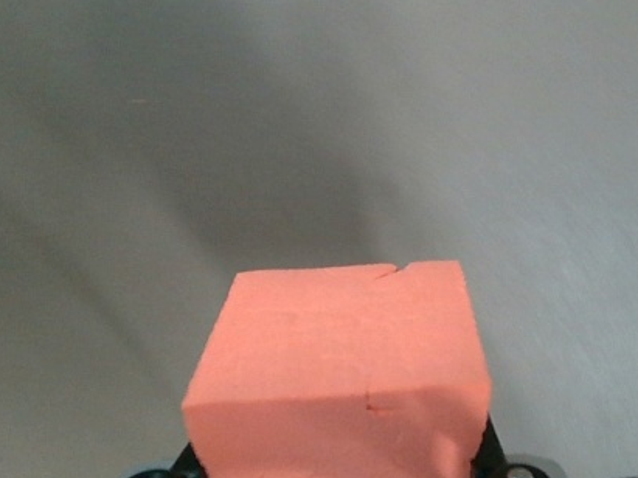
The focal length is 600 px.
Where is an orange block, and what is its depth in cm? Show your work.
Pixel: (334, 405)
Edge pixels: (187, 422), (485, 422)
Apparent size = 485 - 187 = 298 px
True size ≈ 6.0 cm
Distance = focal length × true size / apparent size = 600 × 6.0 / 298 = 12.1 cm
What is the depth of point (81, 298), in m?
0.276
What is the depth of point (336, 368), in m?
0.124
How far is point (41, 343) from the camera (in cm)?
28.0
